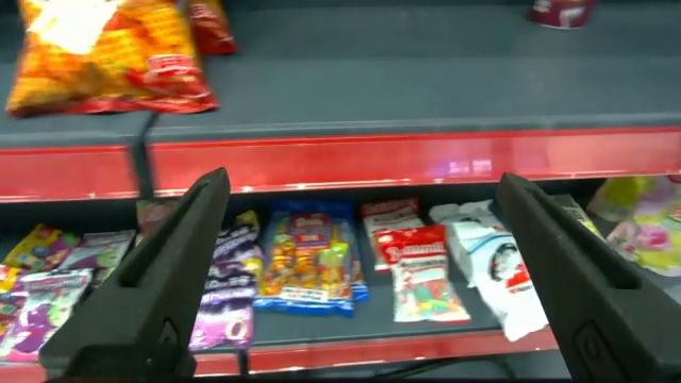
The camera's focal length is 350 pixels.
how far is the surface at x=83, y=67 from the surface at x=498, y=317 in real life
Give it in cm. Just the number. 61.7
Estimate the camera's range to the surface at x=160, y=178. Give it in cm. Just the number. 25.4
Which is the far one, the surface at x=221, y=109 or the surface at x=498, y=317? surface at x=498, y=317
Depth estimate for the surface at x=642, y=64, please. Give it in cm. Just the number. 34.6
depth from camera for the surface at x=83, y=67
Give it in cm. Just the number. 24.2
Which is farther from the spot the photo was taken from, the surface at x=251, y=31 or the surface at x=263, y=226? surface at x=263, y=226
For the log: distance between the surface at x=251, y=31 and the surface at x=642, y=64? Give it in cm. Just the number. 41.0
